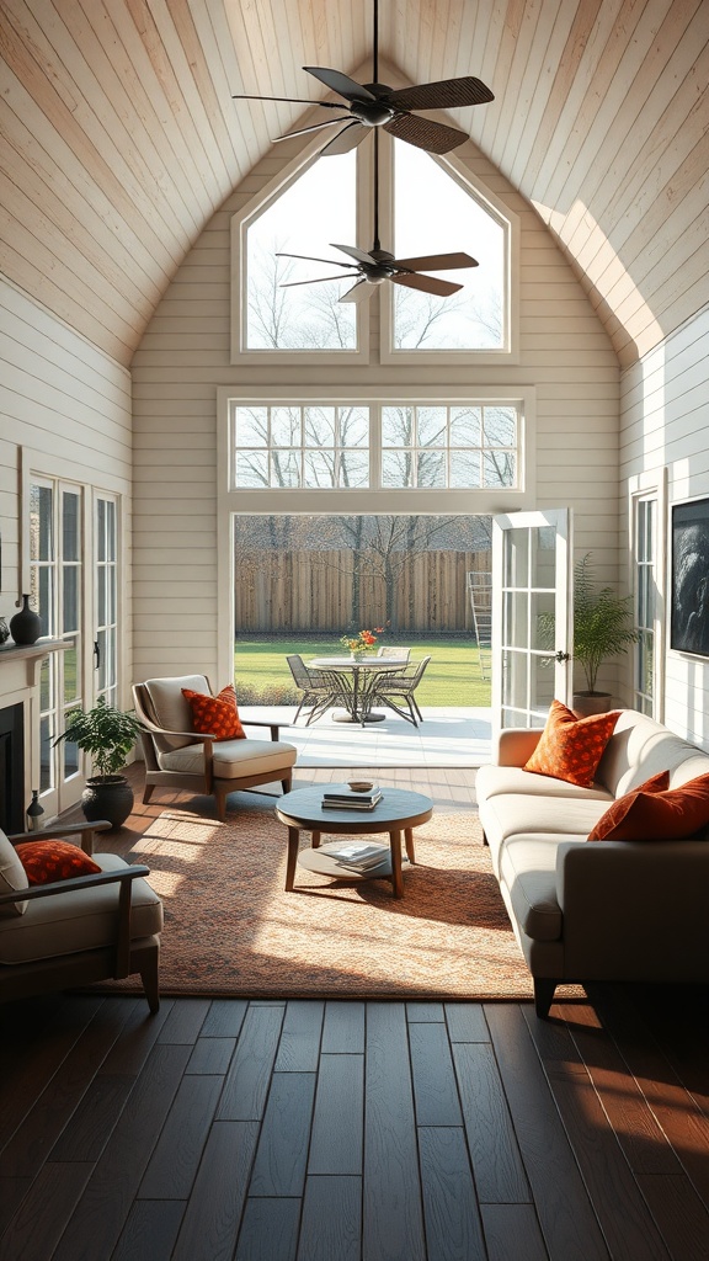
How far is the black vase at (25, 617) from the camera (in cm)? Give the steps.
Opposite edges: (23, 594), (32, 645)
Physical span ≈ 26.0 cm
Span in the image = √((32 − 23)² + (645 − 594)²) = 52 px
Focal length ≈ 1000 px
Distance from the camera = focal length × physical span ÷ span in the image = 1000 × 26.0 ÷ 52 = 500.0 cm
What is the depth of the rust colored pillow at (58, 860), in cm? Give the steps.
Opposite edges: (25, 873), (93, 858)
Physical span ≈ 24.4 cm
Span in the image = √((93 − 25)² + (873 − 858)²) = 70 px
Distance from the camera = focal length × physical span ÷ span in the image = 1000 × 24.4 ÷ 70 = 348.6 cm
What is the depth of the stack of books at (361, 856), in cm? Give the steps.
Opposite edges: (326, 854), (389, 854)
Physical span ≈ 30.5 cm
Span in the image = 389 − 326 = 63 px
Distance from the camera = focal length × physical span ÷ span in the image = 1000 × 30.5 ÷ 63 = 484.1 cm
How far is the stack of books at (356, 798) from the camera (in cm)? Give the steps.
Opposite edges: (322, 798), (382, 798)
Physical span ≈ 29.2 cm
Span in the image = 382 − 322 = 60 px
Distance from the camera = focal length × physical span ÷ span in the image = 1000 × 29.2 ÷ 60 = 486.7 cm
